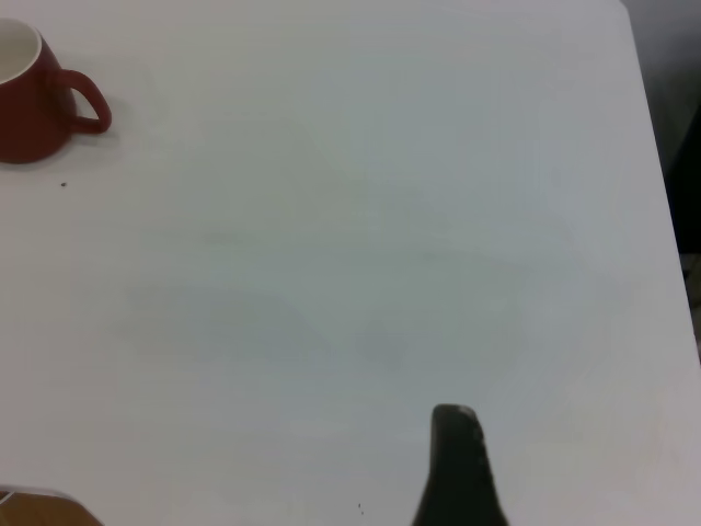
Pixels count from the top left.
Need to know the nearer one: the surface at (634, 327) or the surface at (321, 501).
The surface at (321, 501) is closer to the camera.

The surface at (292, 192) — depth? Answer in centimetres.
Approximately 55.0 centimeters.

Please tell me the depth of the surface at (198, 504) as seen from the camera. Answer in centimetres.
It's 43.0 centimeters away.

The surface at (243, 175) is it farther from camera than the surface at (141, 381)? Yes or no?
yes

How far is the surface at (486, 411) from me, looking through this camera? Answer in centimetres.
I'd say 46.5 centimeters.

